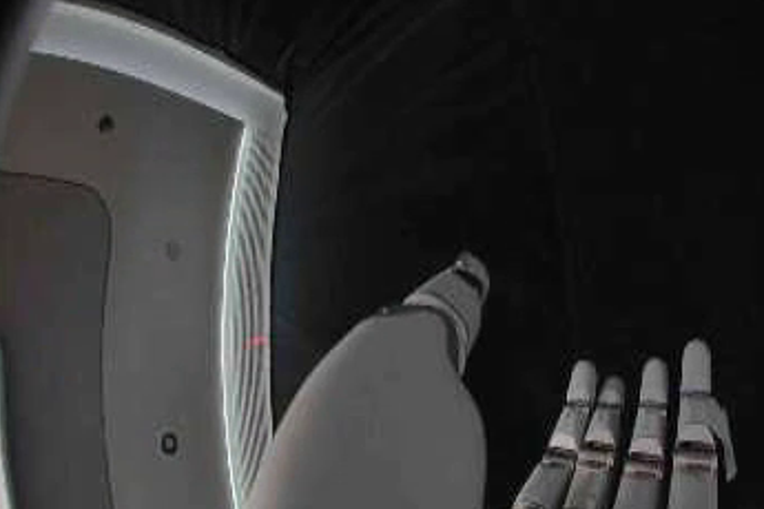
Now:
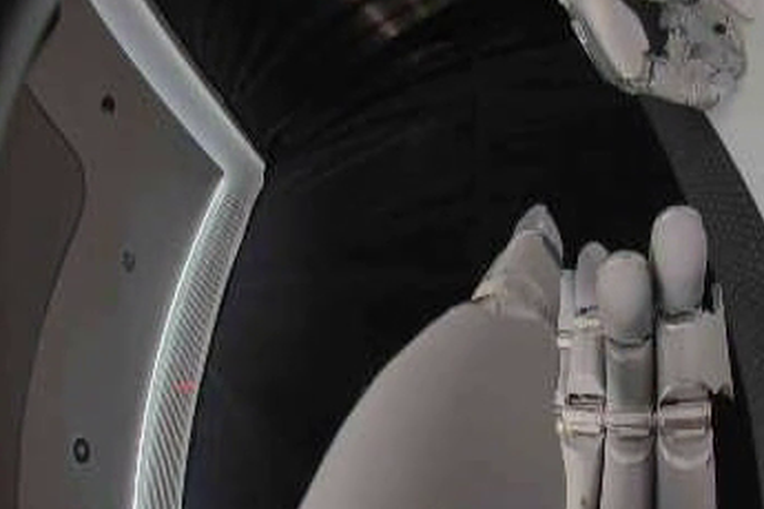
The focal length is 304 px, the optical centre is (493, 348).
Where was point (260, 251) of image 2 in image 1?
[299, 183]
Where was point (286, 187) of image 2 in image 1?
[310, 111]
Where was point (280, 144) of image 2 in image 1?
[295, 69]
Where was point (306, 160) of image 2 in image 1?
[326, 76]
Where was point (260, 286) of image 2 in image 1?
[306, 219]
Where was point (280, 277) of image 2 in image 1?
[324, 205]
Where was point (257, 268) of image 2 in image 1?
[301, 202]
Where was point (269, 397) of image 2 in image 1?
[335, 327]
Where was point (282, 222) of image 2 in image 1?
[315, 147]
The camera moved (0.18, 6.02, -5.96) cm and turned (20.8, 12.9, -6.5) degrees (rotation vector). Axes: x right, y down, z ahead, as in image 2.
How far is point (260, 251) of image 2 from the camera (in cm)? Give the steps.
In image 1: (299, 183)
Lens distortion: too large to triangulate
Depth by eye ≈ 116.1 cm
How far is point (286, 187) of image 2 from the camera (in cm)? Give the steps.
In image 1: (310, 111)
Lens distortion: too large to triangulate
Depth by eye ≈ 126.0 cm
